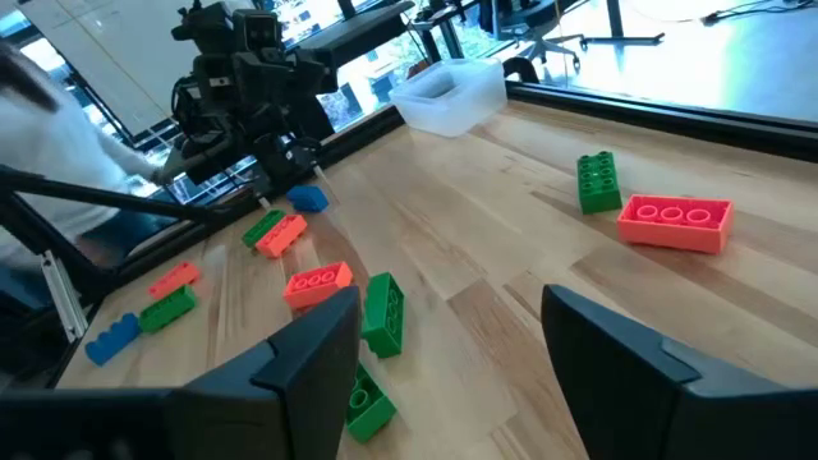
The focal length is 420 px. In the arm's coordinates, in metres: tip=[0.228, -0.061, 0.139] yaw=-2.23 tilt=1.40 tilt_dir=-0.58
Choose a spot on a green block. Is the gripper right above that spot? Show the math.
Green block: at (601, 198)
Spot straight below the gripper: below the image
Offset right in the image ≈ 0.098 m
Offset up in the image ≈ 0.228 m
Image right, in the arm's axes = (cos(yaw), sin(yaw)) = (cos(-2.23), sin(-2.23)) = (-0.612, -0.790)
Image up, in the arm's axes = (-sin(yaw), cos(yaw)) = (0.790, -0.612)
Move = offset right × image right + offset up × image up = 0.098 × (-0.612, -0.790) + 0.228 × (0.790, -0.612) = (0.120, -0.217) m
New position = tip + move = (0.228, -0.061) + (0.120, -0.217) = (0.348, -0.278) m
Distance to move = √(0.120² + (-0.217)²) = 0.248 m
Lined up (within 0.02 m)? 0.248 ≥ 0.02, so no
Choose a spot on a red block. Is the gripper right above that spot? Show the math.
Red block: at (662, 221)
Spot straight below the gripper: below the image
Offset right in the image ≈ 0.119 m
Offset up in the image ≈ 0.165 m
Image right, in the arm's axes = (cos(yaw), sin(yaw)) = (cos(-2.23), sin(-2.23)) = (-0.612, -0.790)
Image up, in the arm's axes = (-sin(yaw), cos(yaw)) = (0.790, -0.612)
Move = offset right × image right + offset up × image up = 0.119 × (-0.612, -0.790) + 0.165 × (0.790, -0.612) = (0.058, -0.195) m
New position = tip + move = (0.228, -0.061) + (0.058, -0.195) = (0.286, -0.256) m
Distance to move = √(0.058² + (-0.195)²) = 0.203 m
Lined up (within 0.02 m)? 0.203 ≥ 0.02, so no
